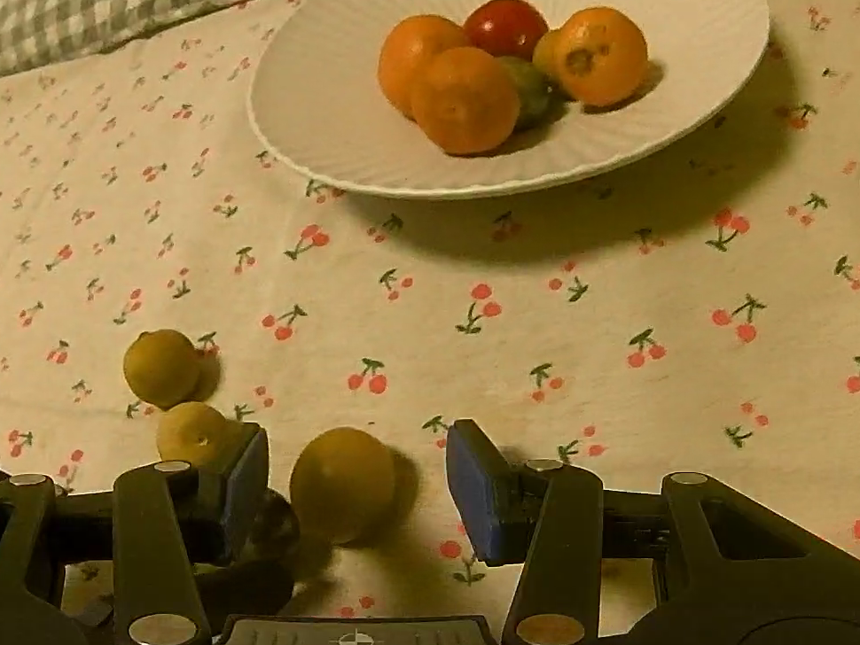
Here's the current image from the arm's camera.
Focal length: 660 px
> I need the plate at (321, 108) at the tomato at (505, 24). Do I move it left or right in the picture?
right
> Pretend the robot grabs the small green fruit at (529, 91) and brings it to the yellow fruit at (345, 485). Does the gripper carry it left or right in the frame?
left
> Can you tell whether the yellow fruit at (345, 485) is farther from the camera or closer to it than the plate at (321, 108)?
closer
> With respect to the small green fruit at (529, 91), does the yellow fruit at (345, 485) appear down or up in the frame?
down
